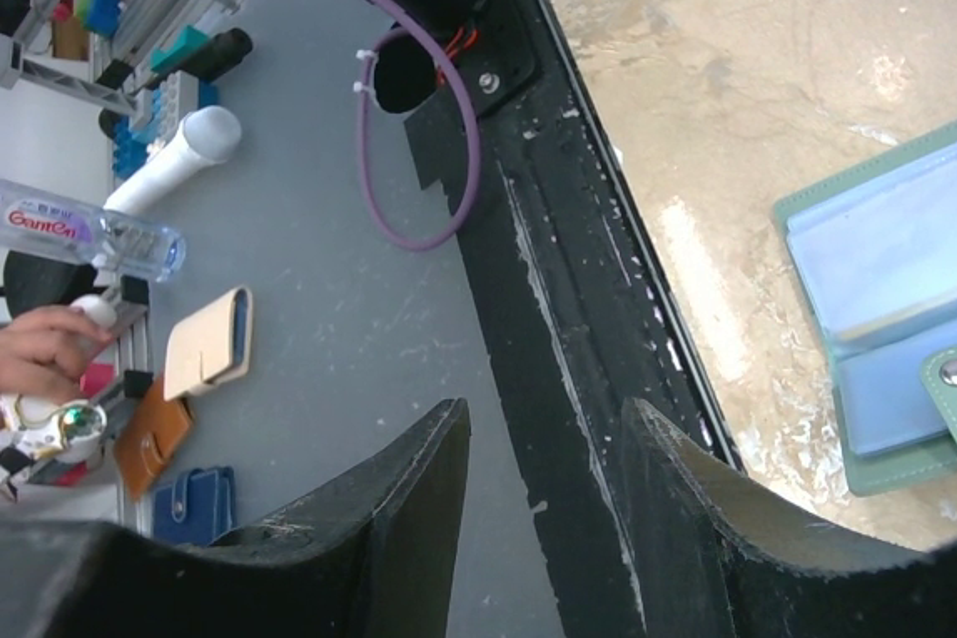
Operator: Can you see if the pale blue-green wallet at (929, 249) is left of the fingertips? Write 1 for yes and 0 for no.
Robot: 0
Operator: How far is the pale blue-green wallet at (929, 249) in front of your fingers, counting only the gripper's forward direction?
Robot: 11.6 cm
